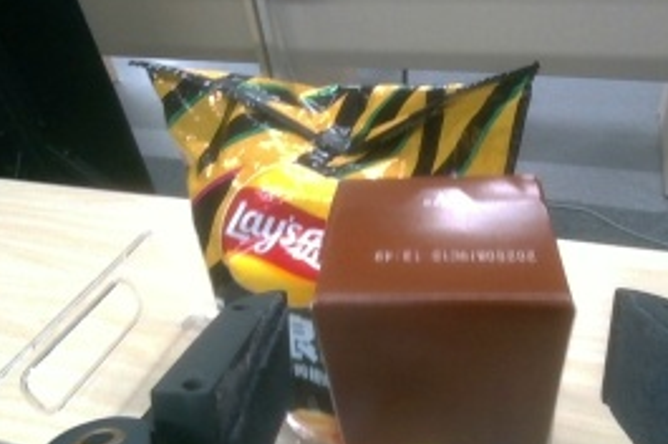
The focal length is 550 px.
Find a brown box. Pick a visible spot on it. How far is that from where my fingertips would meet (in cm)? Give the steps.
Where the fingertips would meet: at (444, 323), depth ≈ 11.2 cm
Brown box: at (442, 309), depth ≈ 10.8 cm
Ahead = object depth - fingertip depth = 10.8 - 11.2 = -0.4 cm
Right of the fingertips ≈ -0.1 cm
Down from the fingertips ≈ -0.3 cm
Distance = √(ahead² + right² + down²) = √((-0.4)² + (-0.1)² + (-0.3)²) = 0.5 cm
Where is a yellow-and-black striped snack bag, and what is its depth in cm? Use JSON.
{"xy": [276, 137], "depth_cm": 20.2}
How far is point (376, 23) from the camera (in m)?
1.457
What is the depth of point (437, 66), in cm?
149.1
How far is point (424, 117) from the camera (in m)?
0.184
